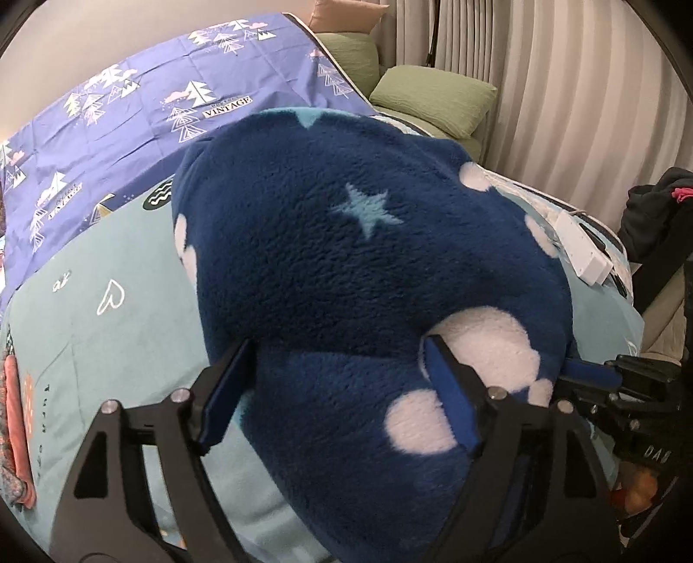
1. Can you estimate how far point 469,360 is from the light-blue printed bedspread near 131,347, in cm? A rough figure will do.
I'd say 25 cm.
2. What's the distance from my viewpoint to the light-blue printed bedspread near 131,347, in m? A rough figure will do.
Roughly 0.17 m from the viewpoint.
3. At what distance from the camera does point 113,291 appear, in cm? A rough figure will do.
I'd say 22 cm.
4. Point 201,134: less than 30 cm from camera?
Nope
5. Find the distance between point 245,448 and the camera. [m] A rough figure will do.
Estimated at 0.13 m.
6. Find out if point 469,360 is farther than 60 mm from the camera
Yep
